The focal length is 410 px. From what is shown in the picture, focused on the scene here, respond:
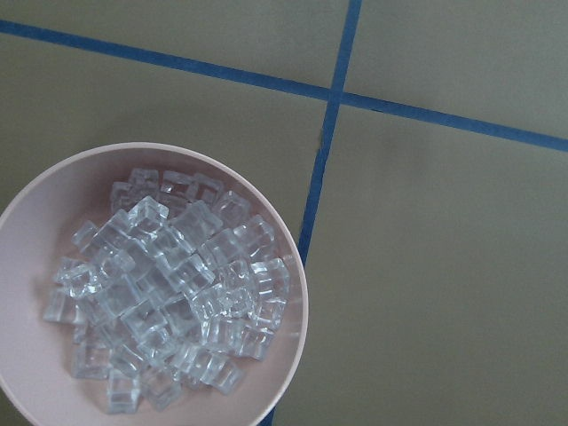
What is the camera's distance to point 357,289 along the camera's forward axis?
347mm

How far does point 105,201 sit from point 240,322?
134mm

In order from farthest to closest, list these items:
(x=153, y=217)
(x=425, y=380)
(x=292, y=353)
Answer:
(x=425, y=380) > (x=153, y=217) > (x=292, y=353)

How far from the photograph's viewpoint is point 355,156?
1.116ft

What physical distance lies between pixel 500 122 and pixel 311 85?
0.525 feet

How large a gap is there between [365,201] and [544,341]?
0.653 ft

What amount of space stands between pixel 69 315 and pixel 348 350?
22.1cm

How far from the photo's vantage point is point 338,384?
35.2 centimetres

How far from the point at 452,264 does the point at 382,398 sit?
13.1 cm

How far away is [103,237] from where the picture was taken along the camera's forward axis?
291mm

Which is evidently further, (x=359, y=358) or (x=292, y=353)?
(x=359, y=358)

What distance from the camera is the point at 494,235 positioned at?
13.65 inches

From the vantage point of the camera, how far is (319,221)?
0.34 meters

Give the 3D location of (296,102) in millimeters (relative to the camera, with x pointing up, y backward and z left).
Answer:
(90, -336, -10)

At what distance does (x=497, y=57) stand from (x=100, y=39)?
12.74 inches

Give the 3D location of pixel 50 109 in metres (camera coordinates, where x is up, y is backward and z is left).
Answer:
(0.083, -0.334, 0.191)

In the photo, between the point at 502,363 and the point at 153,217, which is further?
the point at 502,363

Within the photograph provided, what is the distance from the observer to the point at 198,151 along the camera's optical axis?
1.106 feet

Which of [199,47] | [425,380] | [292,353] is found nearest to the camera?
[292,353]

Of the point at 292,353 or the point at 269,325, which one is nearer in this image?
the point at 292,353

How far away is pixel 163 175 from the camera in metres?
0.29

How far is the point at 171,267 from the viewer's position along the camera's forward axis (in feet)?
0.94

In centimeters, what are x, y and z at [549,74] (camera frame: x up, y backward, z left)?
(11.4, -33.8, -21.9)
